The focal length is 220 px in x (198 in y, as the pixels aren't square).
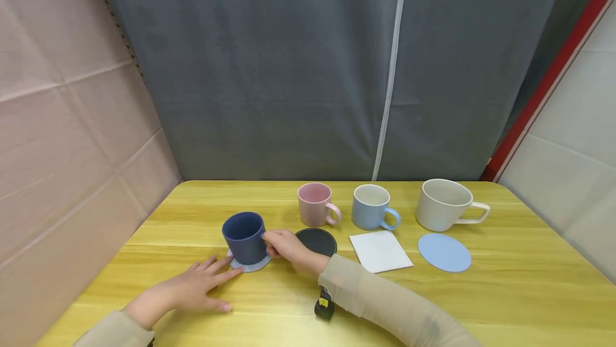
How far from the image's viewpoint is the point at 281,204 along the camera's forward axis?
0.629 metres

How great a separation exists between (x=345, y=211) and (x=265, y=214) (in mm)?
216

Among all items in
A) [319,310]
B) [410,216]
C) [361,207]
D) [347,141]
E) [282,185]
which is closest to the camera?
[319,310]

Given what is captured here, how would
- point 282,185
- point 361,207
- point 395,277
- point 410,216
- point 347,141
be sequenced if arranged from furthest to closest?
point 282,185, point 347,141, point 410,216, point 361,207, point 395,277

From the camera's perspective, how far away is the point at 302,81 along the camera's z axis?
1.797 feet

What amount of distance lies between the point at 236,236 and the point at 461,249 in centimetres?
46.4

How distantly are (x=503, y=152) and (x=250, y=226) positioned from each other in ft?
2.501

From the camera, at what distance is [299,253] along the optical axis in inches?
15.14

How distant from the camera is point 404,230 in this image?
0.525 metres

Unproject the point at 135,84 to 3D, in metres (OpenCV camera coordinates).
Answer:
(-0.462, -0.262, 0.597)

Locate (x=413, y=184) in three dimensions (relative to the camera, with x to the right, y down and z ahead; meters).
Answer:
(0.318, 0.041, 0.687)

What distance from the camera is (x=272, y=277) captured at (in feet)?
1.463

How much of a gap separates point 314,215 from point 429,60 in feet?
1.571

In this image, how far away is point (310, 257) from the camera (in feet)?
1.247

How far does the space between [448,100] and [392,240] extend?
1.321 ft

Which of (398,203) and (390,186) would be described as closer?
(398,203)

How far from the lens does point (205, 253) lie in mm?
503

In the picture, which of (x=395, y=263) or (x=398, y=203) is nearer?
(x=395, y=263)

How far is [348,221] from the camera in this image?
1.844ft

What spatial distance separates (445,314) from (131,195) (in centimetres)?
68.3

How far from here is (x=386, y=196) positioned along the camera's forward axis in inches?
19.83

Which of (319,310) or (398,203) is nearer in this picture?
(319,310)

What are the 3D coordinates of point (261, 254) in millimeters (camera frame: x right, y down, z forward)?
(-99, 188, 463)
